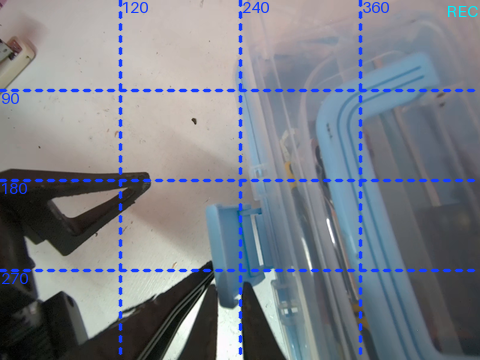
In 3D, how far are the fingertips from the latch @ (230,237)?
1.1 inches.
